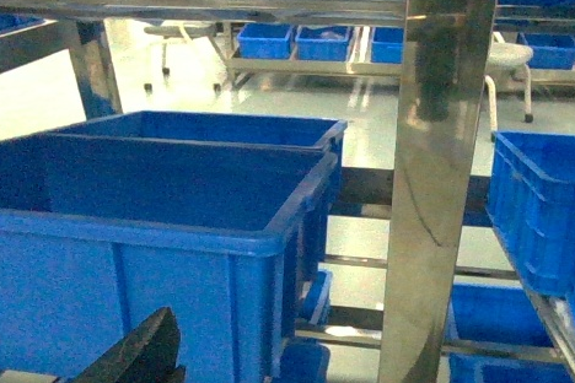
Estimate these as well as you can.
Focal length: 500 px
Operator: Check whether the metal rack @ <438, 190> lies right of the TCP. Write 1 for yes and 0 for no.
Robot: 1
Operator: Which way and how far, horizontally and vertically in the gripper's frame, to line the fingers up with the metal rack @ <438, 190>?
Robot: The gripper should go 41 millimetres to the right and 49 millimetres down.
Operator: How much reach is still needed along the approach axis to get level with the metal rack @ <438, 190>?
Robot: That'd be 150 millimetres.
